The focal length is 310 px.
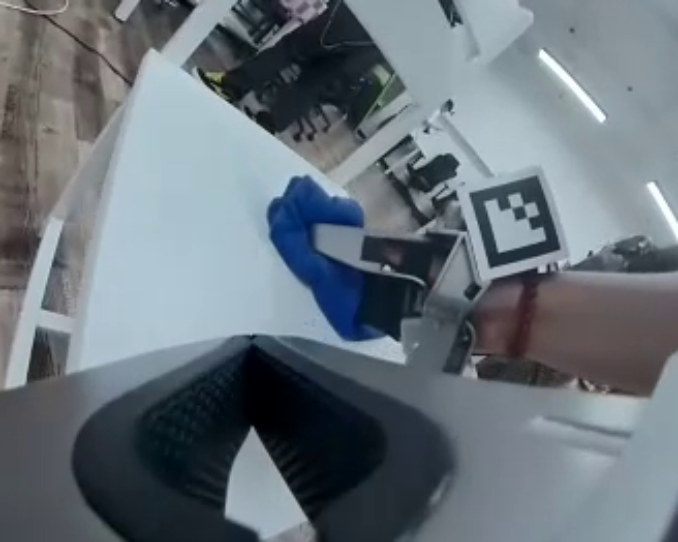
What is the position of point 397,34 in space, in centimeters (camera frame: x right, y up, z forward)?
(9.3, 29.1, 33.3)

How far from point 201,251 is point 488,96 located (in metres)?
5.877

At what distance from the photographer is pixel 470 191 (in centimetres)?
20.7

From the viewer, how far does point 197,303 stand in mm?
166

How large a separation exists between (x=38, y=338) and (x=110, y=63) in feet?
3.099

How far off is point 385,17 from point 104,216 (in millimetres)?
381

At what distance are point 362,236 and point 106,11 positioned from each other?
151.9cm

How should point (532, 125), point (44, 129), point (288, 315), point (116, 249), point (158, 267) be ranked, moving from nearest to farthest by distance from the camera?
point (116, 249), point (158, 267), point (288, 315), point (44, 129), point (532, 125)

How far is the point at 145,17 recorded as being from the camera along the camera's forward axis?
3.366ft

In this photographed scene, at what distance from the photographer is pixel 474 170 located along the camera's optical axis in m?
5.110

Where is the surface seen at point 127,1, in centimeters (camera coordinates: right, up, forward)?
(-85.1, 112.2, 78.0)

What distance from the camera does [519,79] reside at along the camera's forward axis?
439.0cm

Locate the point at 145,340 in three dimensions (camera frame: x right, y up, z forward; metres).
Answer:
(-0.085, -0.036, 0.128)

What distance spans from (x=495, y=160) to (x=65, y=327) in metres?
5.794

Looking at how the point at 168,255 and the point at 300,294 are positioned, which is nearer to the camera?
the point at 168,255

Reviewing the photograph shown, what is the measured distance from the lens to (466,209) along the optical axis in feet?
0.678

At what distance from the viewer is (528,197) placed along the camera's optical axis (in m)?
0.201

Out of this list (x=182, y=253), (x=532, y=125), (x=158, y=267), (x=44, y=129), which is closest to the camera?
(x=158, y=267)

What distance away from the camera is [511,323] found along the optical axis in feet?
0.723

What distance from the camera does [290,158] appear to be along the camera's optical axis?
15.75 inches

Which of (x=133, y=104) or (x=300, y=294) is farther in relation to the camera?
(x=300, y=294)

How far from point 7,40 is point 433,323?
110.2 cm

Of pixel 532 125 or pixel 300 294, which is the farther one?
pixel 532 125
